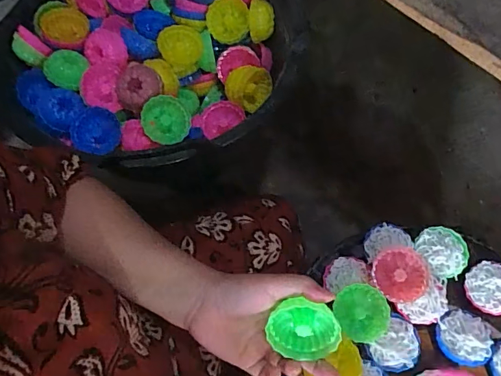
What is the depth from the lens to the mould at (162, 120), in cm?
55.8
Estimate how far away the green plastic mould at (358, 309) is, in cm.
48.6
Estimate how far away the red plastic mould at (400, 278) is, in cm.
49.8
